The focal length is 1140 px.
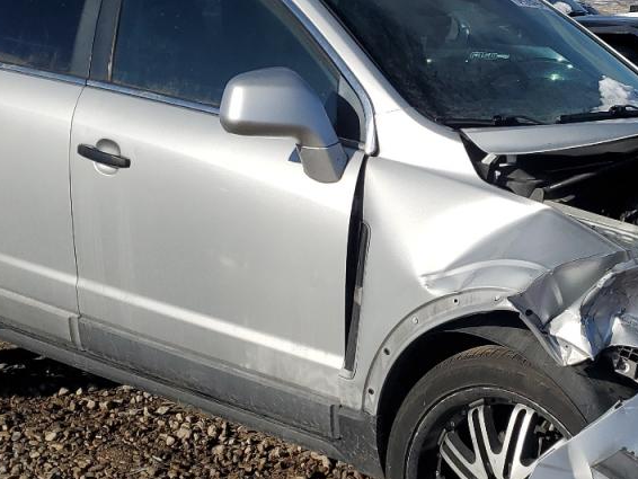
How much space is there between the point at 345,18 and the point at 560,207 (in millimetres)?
1035

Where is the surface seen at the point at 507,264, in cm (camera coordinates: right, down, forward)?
(48, 6, 290)

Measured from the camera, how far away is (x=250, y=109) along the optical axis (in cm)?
313

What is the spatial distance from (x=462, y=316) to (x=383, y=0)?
51.0 inches

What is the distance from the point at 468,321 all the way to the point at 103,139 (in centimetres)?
154

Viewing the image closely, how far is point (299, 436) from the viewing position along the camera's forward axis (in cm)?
356

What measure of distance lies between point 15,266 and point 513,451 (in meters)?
2.19

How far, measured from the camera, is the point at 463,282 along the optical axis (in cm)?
298

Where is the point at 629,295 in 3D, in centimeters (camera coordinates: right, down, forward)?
(76, 14, 274)

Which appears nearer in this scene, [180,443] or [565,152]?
[565,152]

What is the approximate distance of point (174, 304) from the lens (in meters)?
3.79

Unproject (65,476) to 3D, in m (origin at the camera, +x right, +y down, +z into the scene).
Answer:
(-0.92, 0.87, 4.32)

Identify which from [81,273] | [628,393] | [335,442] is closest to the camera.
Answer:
[628,393]

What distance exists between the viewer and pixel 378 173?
3.25m

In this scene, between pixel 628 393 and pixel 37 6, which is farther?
pixel 37 6

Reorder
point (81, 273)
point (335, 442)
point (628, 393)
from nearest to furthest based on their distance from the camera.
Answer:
point (628, 393)
point (335, 442)
point (81, 273)

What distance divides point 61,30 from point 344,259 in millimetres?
1661

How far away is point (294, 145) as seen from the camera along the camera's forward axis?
3.45 m

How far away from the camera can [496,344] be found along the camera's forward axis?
118 inches

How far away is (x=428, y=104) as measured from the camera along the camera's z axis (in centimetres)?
339

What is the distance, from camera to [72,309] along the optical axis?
4.19 metres

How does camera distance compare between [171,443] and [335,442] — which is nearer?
[335,442]

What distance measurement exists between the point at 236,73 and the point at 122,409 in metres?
1.83
